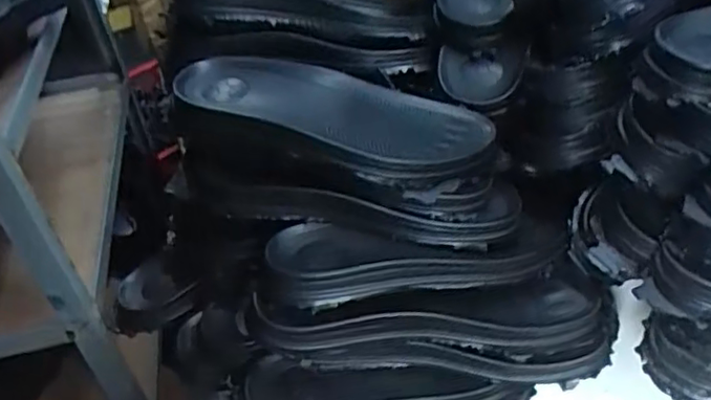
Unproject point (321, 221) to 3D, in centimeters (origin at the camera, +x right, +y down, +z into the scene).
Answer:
(-2.4, 1.5, 45.0)

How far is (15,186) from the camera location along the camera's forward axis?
591 mm

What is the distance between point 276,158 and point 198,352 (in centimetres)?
17.2

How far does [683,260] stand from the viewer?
360 millimetres

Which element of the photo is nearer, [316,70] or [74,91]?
[316,70]

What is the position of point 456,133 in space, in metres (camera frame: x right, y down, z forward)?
(0.074, -0.049, 0.466)

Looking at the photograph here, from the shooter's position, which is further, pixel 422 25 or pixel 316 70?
pixel 422 25

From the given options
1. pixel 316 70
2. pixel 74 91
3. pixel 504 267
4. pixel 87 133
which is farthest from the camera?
pixel 74 91

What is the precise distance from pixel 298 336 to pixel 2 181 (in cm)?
35.4

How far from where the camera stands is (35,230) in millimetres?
623

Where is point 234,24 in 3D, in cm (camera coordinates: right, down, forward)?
(-10.3, -14.9, 53.8)

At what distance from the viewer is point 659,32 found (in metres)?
0.380

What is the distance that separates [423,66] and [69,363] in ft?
2.546

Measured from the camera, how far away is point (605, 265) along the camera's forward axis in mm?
418

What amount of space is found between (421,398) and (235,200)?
0.190 meters

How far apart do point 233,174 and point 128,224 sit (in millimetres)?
806

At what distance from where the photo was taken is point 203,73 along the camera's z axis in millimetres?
483

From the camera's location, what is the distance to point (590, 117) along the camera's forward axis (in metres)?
0.443

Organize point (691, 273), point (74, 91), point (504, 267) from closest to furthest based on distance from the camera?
point (691, 273) → point (504, 267) → point (74, 91)

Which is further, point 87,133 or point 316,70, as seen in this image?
point 87,133

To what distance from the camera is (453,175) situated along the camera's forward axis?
17.07 inches

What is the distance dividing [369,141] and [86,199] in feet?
2.571

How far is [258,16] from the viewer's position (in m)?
0.554
